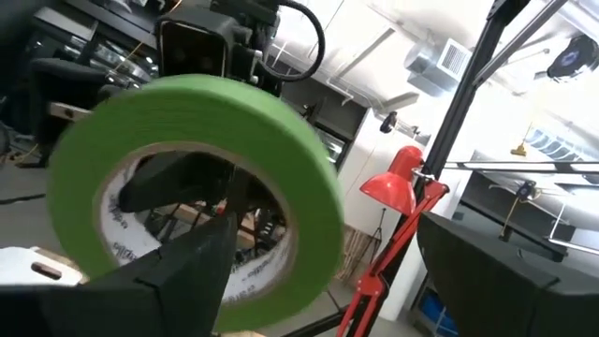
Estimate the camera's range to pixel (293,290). approx. 13.0 cm
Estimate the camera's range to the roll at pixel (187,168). approx. 17.7 cm
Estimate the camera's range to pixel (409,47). approx. 323.7 cm
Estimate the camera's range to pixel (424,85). approx. 321.5 cm
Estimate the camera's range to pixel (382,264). approx. 59.7 cm
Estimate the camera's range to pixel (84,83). approx. 20.6 cm
